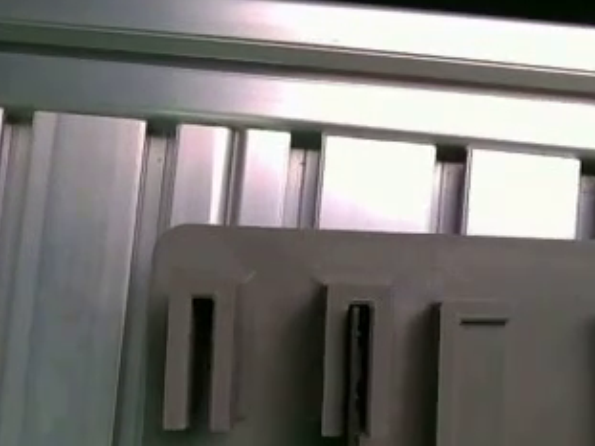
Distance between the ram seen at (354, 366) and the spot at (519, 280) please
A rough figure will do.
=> 5 cm
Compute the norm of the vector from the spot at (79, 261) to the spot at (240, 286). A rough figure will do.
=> 5 cm
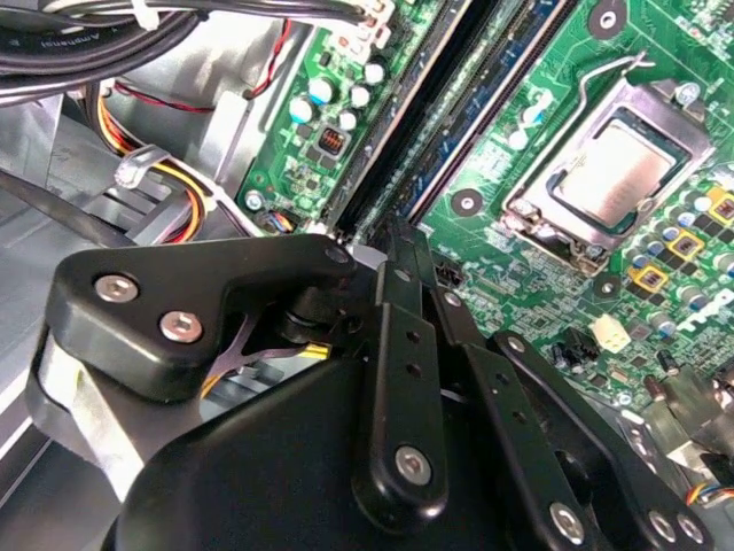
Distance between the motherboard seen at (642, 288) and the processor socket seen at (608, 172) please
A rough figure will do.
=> 6 cm
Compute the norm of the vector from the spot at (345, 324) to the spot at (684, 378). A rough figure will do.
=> 19 cm
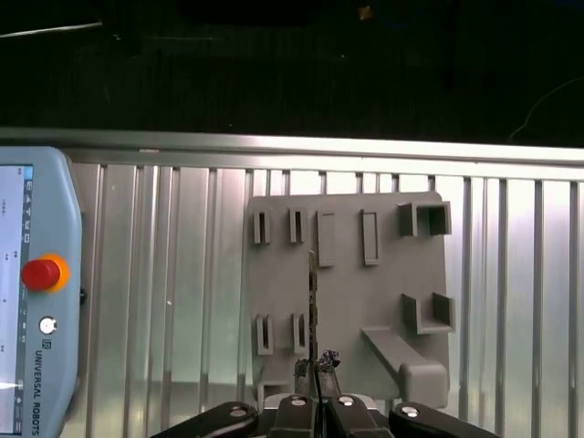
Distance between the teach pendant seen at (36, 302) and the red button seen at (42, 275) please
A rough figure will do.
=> 4 cm
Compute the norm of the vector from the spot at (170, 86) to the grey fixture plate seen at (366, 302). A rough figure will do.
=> 106 cm
